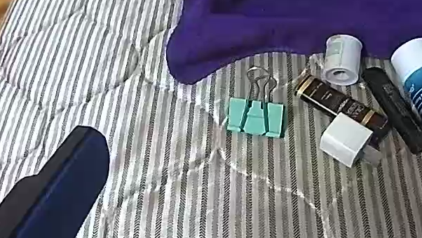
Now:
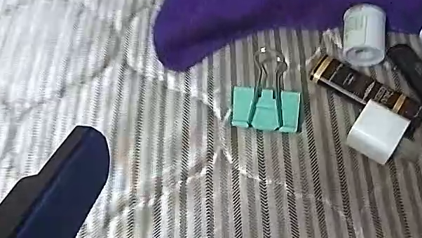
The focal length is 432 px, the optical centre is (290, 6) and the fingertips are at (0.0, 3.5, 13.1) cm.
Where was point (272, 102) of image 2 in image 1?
[260, 111]
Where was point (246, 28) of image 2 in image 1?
[246, 50]
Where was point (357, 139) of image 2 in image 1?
[328, 145]
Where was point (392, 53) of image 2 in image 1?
[366, 75]
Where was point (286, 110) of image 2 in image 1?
[271, 119]
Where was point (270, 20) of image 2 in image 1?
[268, 44]
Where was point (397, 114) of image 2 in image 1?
[364, 126]
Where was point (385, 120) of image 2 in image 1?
[352, 130]
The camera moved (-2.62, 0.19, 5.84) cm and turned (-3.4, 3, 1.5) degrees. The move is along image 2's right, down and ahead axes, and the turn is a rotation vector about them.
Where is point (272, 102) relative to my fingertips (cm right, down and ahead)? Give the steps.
Match in image 1: (260, 111)
Lens distortion: small
Without the rotation = (260, 111) rotated by (3.4, -3, -1.5) degrees = (240, 86)
Shift in x = 240 - 272 = -32 px
Pixels from centre = 240 - 290 = -50 px
Depth = (focal length · move right - pixels from centre · move ahead) / shift = (432 · (-2.62) - (-50) · 5.84) / (-32) = (-1131.84 - (-292)) / (-32) = -839.84 / (-32) = 26.2 cm
Right of the camera = (x - centre x) · depth / focal length = (272 - 290) · 26.2 / 432 = -1.1 cm
Down from the camera = (y - centre y) · depth / focal length = (102 - 6) · 26.2 / 432 = 5.8 cm
From the fingertips = (right, down, depth) - fingertips = (-1.1, 5.8, 26.2) - (0.0, 3.5, 13.1) = (-1.1, 2.3, 13.1) cm
Is that point where the fingertips would close? no
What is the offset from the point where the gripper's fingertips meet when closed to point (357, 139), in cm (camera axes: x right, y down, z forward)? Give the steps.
Match in image 1: (328, 145)
Lens distortion: small
Without the rotation = (328, 145) rotated by (3.4, -3, -1.5) degrees = (308, 116)
Shift in x = 308 - 357 = -49 px
Pixels from centre = 308 - 290 = 18 px
Depth = (focal length · move right - pixels from centre · move ahead) / shift = (432 · (-2.62) - 18 · 5.84) / (-49) = (-1131.84 - 105.12) / (-49) = -1236.96 / (-49) = 25.2 cm
Right of the camera ≈ 4.1 cm
Down from the camera ≈ 8.1 cm
From the fingertips = (right, down, depth) - fingertips = (4.1, 8.1, 25.2) - (0.0, 3.5, 13.1) = (4.1, 4.6, 12.1) cm
Is that point where the fingertips would close? no
